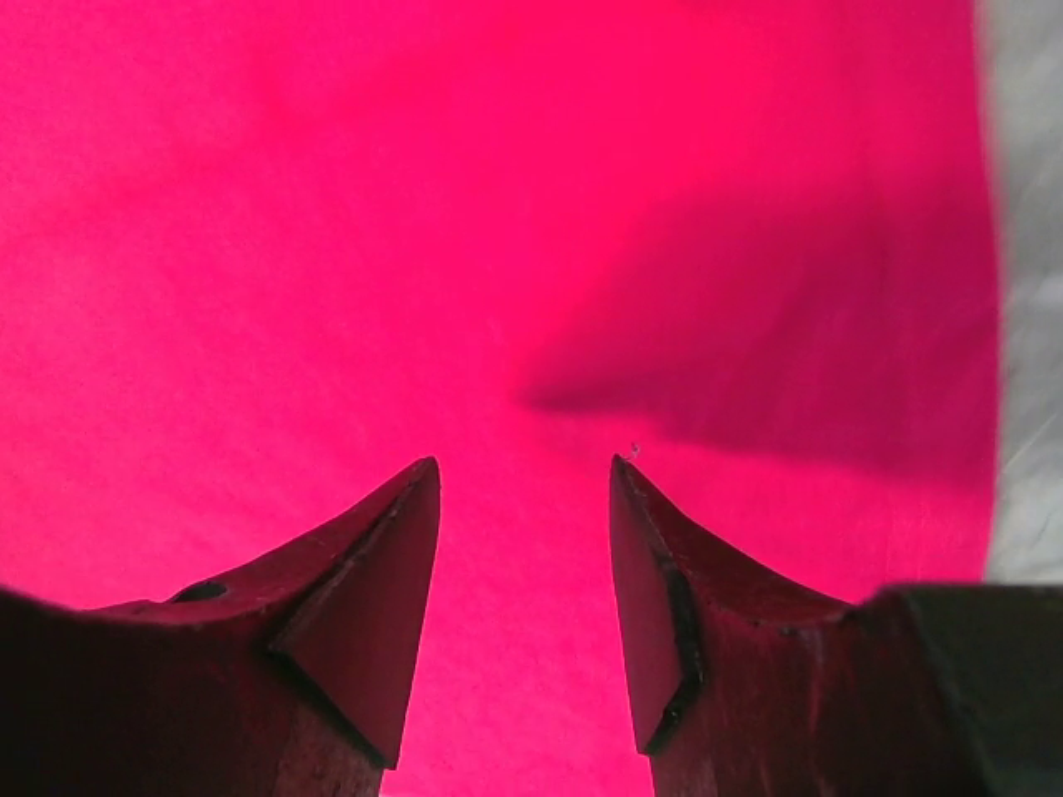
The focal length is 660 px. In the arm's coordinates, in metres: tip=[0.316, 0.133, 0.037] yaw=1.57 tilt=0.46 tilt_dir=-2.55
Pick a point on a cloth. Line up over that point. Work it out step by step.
Cloth: pixel (524, 332)
Going straight down, the gripper lands at: (547, 425)
Error right in the picture ≈ -0.006 m
Error up in the picture ≈ 0.025 m
Picture right, in the arm's axes = (cos(yaw), sin(yaw)) = (cos(1.57), sin(1.57)) = (0.001, 1.000)
Picture up, in the arm's axes = (-sin(yaw), cos(yaw)) = (-1.000, 0.001)
Move = error right × picture right + error up × picture up = -0.006 × (0.001, 1.000) + 0.025 × (-1.000, 0.001) = (-0.025, -0.006) m
Goal = tip + move = (0.316, 0.133) + (-0.025, -0.006) = (0.291, 0.127) m
Length of the move = √((-0.025)² + (-0.006)²) = 0.026 m
Already lined up (within 0.02 m)? 0.026 ≥ 0.02, so no
